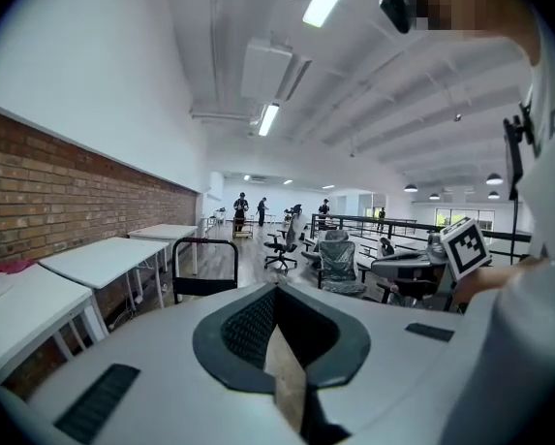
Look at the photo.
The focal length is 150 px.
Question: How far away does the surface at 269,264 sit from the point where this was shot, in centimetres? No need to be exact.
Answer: 283 centimetres

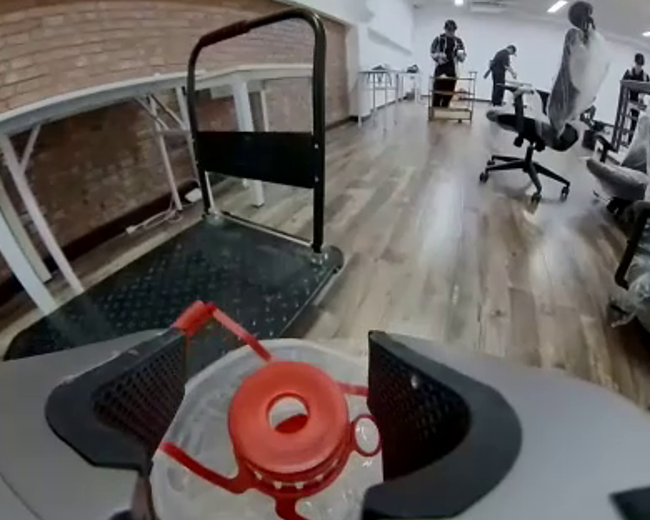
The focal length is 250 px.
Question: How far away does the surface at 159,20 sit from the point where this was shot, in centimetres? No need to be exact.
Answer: 82 centimetres

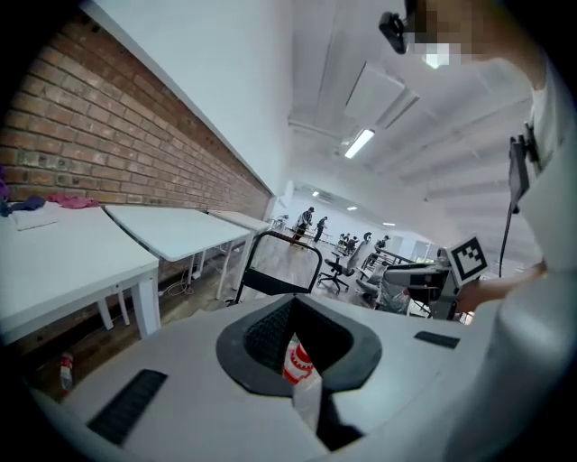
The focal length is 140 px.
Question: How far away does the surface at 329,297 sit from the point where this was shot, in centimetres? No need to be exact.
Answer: 198 centimetres

